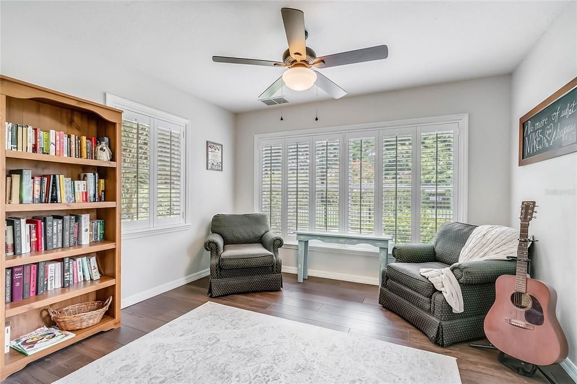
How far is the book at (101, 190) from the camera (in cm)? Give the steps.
Endpoints: (101, 178), (101, 201)
Real size: about 21.4 cm
Apparent size = 201 - 178 = 23 px
Focal length: about 290 px
Distance from the camera = focal length * real size / apparent size = 290 * 21.4 / 23 = 269.8 cm
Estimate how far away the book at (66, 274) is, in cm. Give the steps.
Endpoints: (66, 257), (67, 287)
Real size: about 25.3 cm
Apparent size = sqrt((67 - 66)^2 + (287 - 257)^2) = 30 px
Distance from the camera = focal length * real size / apparent size = 290 * 25.3 / 30 = 244.6 cm
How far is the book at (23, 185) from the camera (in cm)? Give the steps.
Endpoints: (21, 169), (21, 203)
Real size: about 25.6 cm
Apparent size = 203 - 169 = 34 px
Distance from the camera = focal length * real size / apparent size = 290 * 25.6 / 34 = 218.4 cm
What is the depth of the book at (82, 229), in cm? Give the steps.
Endpoints: (82, 213), (84, 245)
Real size: about 27.5 cm
Apparent size = sqrt((84 - 82)^2 + (245 - 213)^2) = 32 px
Distance from the camera = focal length * real size / apparent size = 290 * 27.5 / 32 = 249.2 cm
